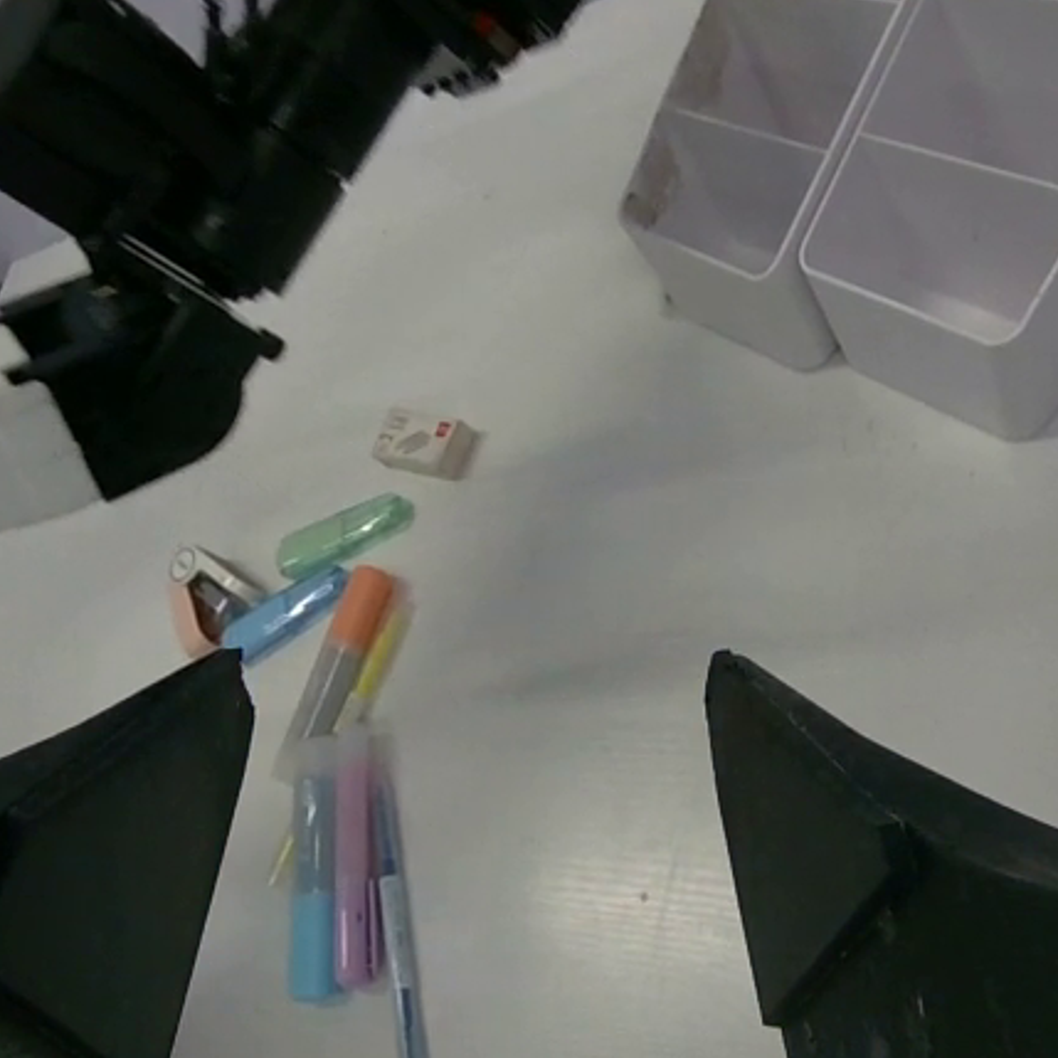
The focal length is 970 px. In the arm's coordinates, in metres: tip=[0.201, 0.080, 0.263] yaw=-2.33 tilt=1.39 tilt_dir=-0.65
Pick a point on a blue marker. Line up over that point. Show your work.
Blue marker: at (383, 807)
Going straight down, the gripper lands at: (869, 897)
Gap right in the image ≈ -0.211 m
Gap up in the image ≈ 0.054 m
Image right, in the arm's axes = (cos(yaw), sin(yaw)) = (cos(-2.33), sin(-2.33)) = (-0.688, -0.725)
Image up, in the arm's axes = (-sin(yaw), cos(yaw)) = (0.725, -0.688)
Move = gap right · image right + gap up · image up = -0.211 · (-0.688, -0.725) + 0.054 · (0.725, -0.688) = (0.184, 0.116) m
New position = tip + move = (0.201, 0.080) + (0.184, 0.116) = (0.385, 0.196) m
Length of the move = √(0.184² + 0.116²) = 0.218 m
Lined up before the move (within 0.02 m)? 0.218 ≥ 0.02, so no
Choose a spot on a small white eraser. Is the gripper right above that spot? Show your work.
Small white eraser: at (418, 442)
Going straight down, the gripper lands at: (869, 897)
Gap right in the image ≈ -0.193 m
Gap up in the image ≈ 0.244 m
Image right, in the arm's axes = (cos(yaw), sin(yaw)) = (cos(-2.33), sin(-2.33)) = (-0.688, -0.725)
Image up, in the arm's axes = (-sin(yaw), cos(yaw)) = (0.725, -0.688)
Move = gap right · image right + gap up · image up = -0.193 · (-0.688, -0.725) + 0.244 · (0.725, -0.688) = (0.310, -0.028) m
New position = tip + move = (0.201, 0.080) + (0.310, -0.028) = (0.511, 0.052) m
Length of the move = √(0.310² + (-0.028)²) = 0.311 m
Lined up (within 0.02 m)? 0.311 ≥ 0.02, so no
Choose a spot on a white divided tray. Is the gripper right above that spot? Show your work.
White divided tray: at (1051, 141)
Going straight down, the gripper lands at: (869, 897)
Gap right in the image ≈ 0.121 m
Gap up in the image ≈ 0.247 m
Image right, in the arm's axes = (cos(yaw), sin(yaw)) = (cos(-2.33), sin(-2.33)) = (-0.688, -0.725)
Image up, in the arm's axes = (-sin(yaw), cos(yaw)) = (0.725, -0.688)
Move = gap right · image right + gap up · image up = 0.121 · (-0.688, -0.725) + 0.247 · (0.725, -0.688) = (0.096, -0.258) m
New position = tip + move = (0.201, 0.080) + (0.096, -0.258) = (0.297, -0.178) m
Length of the move = √(0.096² + (-0.258)²) = 0.275 m
Lined up (within 0.02 m)? 0.275 ≥ 0.02, so no
